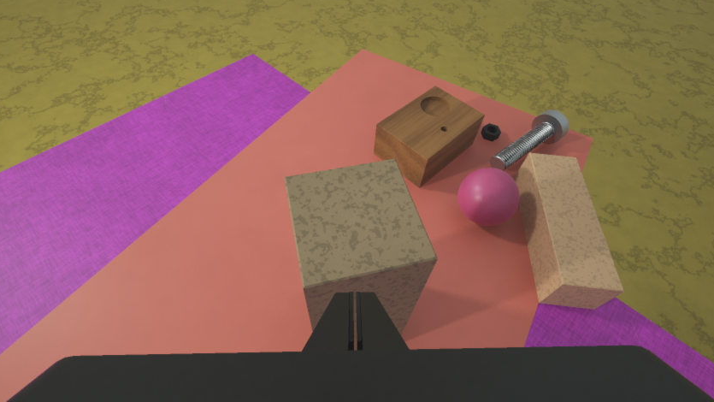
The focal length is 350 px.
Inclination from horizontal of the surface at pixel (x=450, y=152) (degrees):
90
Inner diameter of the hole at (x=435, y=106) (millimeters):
35
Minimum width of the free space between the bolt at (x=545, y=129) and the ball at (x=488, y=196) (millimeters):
26
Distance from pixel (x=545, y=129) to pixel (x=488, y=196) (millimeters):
155
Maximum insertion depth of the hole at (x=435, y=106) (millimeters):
5
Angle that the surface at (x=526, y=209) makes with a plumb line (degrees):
0
